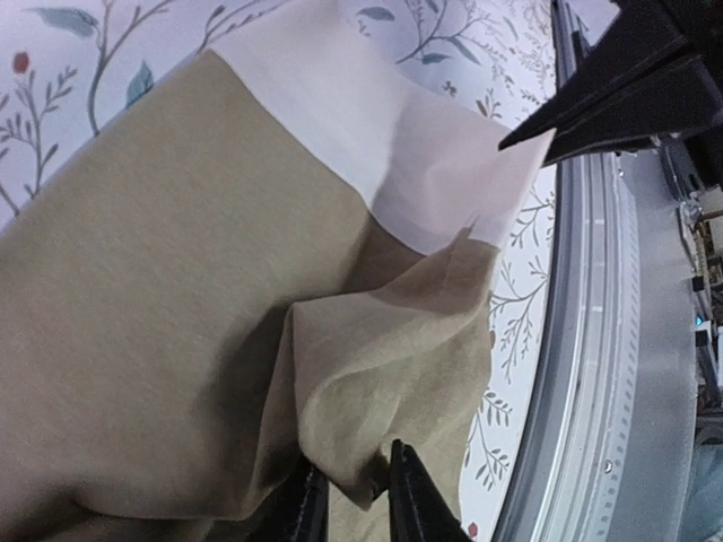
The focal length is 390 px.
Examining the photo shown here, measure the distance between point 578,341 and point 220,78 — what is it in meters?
0.234

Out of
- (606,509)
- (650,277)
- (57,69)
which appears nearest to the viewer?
(57,69)

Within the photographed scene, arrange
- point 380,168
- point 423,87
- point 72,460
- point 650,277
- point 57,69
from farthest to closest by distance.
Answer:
1. point 650,277
2. point 423,87
3. point 380,168
4. point 57,69
5. point 72,460

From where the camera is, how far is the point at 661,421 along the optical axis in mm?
305

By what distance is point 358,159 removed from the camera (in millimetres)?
133

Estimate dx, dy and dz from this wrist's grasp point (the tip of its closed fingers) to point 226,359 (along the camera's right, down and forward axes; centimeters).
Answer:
(-3.5, -2.7, 0.1)

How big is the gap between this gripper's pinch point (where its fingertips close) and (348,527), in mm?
31

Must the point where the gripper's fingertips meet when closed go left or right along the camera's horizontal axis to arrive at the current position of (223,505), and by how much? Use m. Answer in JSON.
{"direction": "left", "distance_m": 0.035}

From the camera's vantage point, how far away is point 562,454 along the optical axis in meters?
0.183

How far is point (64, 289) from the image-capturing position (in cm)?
7.3

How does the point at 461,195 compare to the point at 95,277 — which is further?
the point at 461,195

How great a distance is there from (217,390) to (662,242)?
0.555 m

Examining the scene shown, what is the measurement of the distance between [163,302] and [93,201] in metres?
0.032

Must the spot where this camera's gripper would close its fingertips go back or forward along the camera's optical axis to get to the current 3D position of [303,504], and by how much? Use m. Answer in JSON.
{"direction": "back", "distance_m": 0.029}

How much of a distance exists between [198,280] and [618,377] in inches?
11.41

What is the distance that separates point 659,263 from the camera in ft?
1.236

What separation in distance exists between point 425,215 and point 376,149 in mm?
31

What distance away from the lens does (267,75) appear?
11.8cm

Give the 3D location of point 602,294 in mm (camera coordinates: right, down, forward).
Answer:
(179, 21, 244)

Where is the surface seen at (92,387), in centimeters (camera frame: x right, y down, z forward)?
(-6.3, 2.9, 7.3)

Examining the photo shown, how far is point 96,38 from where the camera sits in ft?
0.303

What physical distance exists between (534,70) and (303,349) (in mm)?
298

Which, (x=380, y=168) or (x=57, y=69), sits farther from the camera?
(x=380, y=168)

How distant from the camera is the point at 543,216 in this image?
0.212 meters

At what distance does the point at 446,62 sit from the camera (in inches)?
7.53

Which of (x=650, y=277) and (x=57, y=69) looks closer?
(x=57, y=69)

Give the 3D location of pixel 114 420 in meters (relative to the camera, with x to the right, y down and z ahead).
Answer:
(-0.058, 0.037, 0.074)
